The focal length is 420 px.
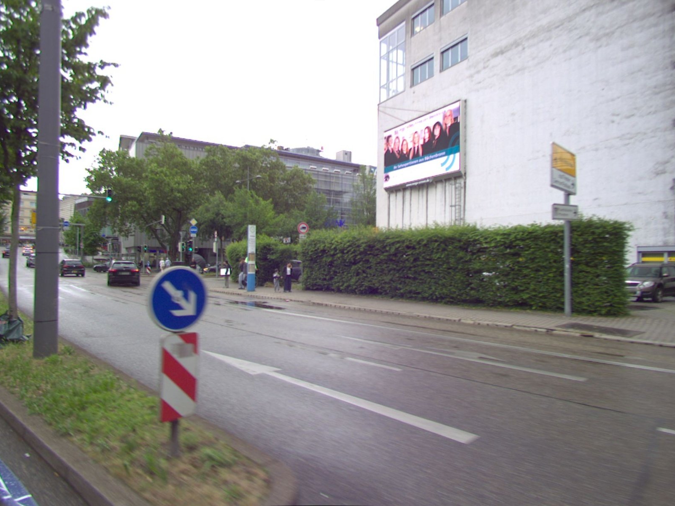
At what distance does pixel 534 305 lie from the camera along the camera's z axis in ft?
45.3

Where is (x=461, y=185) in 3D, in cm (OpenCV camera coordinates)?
(958, -509, 3296)

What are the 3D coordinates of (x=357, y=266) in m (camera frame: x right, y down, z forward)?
(0.87, 0.58, 18.85)

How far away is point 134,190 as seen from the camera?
49.6m

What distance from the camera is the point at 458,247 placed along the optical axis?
1533 cm

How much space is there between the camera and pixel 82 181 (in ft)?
165

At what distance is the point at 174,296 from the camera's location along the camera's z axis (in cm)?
1898

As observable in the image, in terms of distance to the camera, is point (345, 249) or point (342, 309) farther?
point (345, 249)

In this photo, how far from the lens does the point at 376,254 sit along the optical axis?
18.1 metres

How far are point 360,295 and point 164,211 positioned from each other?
35.8 meters

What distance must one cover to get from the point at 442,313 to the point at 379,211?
28.7 m

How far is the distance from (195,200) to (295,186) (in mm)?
13608

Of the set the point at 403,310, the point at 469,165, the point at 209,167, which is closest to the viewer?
the point at 403,310

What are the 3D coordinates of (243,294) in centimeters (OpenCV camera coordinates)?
(-470, 202, 2086)

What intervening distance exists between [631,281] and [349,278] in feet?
34.1

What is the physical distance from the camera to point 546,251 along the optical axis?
1328 centimetres

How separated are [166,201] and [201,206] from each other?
4.20 meters

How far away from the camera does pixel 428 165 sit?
35.1 metres

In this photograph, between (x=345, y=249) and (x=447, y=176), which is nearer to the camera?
(x=345, y=249)

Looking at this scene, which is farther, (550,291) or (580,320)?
(550,291)

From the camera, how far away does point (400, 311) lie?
1458 centimetres

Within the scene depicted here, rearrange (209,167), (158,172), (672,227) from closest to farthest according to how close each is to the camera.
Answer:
(672,227), (158,172), (209,167)

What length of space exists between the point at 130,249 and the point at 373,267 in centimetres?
6744
